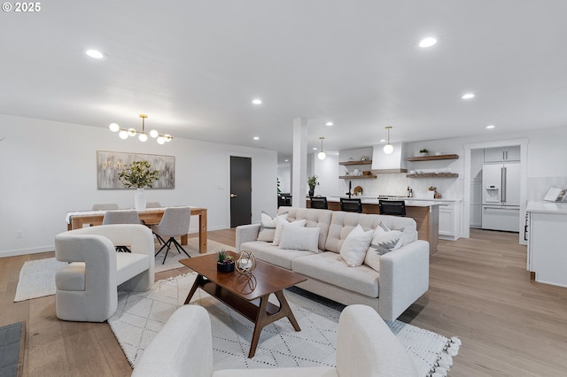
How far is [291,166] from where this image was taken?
12203 millimetres

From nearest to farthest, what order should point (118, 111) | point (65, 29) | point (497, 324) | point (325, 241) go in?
point (65, 29), point (497, 324), point (325, 241), point (118, 111)

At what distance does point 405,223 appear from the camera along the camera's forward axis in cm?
271

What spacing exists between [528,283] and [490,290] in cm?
68

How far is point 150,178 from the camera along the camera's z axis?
4.44 metres

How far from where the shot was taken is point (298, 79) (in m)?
2.91

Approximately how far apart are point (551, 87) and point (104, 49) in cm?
474

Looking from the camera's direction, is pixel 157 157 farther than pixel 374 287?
Yes

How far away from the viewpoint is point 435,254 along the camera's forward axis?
4.79 metres

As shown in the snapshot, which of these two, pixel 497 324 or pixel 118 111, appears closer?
pixel 497 324

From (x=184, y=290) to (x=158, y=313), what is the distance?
0.54 metres

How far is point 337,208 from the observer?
18.9 feet

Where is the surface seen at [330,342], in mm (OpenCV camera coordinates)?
(370, 1201, 2068)

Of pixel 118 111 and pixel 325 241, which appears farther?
pixel 118 111

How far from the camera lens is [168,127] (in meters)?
5.30

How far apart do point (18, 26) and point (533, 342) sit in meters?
4.61

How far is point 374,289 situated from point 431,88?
8.05 ft

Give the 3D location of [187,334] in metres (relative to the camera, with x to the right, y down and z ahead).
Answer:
(-0.31, 0.47, 0.86)

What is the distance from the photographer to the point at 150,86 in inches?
122

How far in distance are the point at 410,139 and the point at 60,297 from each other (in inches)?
280

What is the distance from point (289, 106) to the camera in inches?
153

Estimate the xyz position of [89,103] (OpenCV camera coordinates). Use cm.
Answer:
(-275, -120, 376)

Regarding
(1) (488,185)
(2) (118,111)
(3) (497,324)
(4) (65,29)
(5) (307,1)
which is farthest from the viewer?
(1) (488,185)
